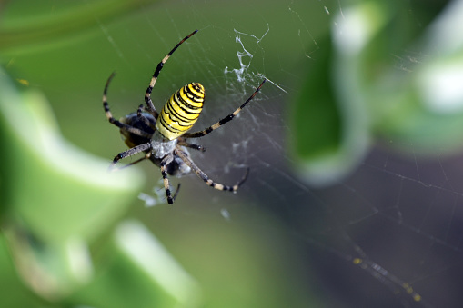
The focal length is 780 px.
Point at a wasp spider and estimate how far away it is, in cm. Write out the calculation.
Position in the image: (168, 130)
Opposite edges: (114, 74), (225, 190)
Span in the image = √((225 - 114)² + (190 - 74)²) = 161 px
Physical span ≈ 2.6 cm
Depth = focal length · physical span / span in the image = 780 · 2.6 / 161 = 12.6 cm
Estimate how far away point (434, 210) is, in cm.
15.5
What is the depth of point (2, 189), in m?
0.083
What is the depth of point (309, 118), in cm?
8.8
